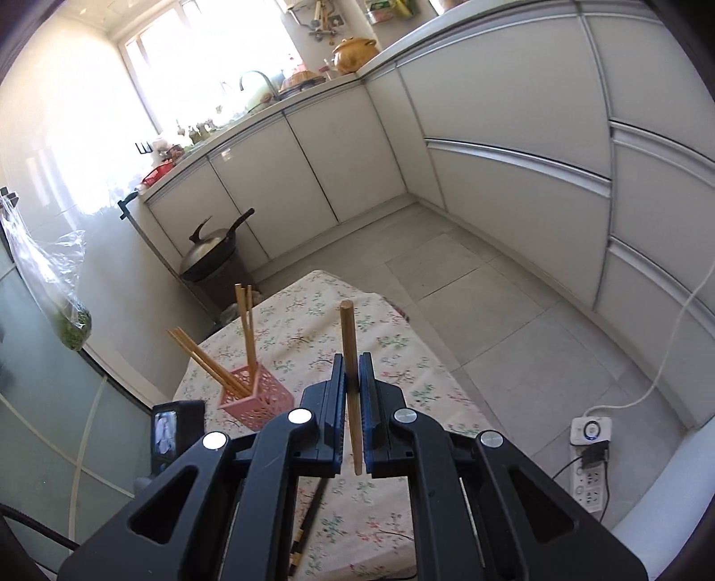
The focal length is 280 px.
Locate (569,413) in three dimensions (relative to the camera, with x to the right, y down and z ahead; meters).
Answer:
(0.464, 0.252, 0.415)

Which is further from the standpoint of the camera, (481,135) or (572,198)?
(481,135)

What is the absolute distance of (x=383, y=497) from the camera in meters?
0.264

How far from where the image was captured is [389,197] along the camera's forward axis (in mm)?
1368

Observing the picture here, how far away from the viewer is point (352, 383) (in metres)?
0.109

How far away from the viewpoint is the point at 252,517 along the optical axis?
0.128 ft

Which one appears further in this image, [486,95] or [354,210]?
[354,210]

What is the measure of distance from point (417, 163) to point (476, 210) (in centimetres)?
38.3

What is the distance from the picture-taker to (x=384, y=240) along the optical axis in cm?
125.8

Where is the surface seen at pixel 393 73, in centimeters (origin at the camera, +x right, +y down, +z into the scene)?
(14.5, -78.8, 73.7)

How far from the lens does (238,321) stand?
68.6cm

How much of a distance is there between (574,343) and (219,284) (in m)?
1.273

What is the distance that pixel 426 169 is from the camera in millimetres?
1011

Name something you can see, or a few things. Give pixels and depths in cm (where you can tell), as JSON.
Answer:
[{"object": "wooden chopstick", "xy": [350, 358]}, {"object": "bench", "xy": [393, 344], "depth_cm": 44.1}]

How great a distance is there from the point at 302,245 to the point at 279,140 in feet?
1.820

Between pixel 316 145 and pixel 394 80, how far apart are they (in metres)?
0.490

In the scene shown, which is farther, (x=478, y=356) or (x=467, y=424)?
(x=478, y=356)

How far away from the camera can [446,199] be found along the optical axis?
3.309ft
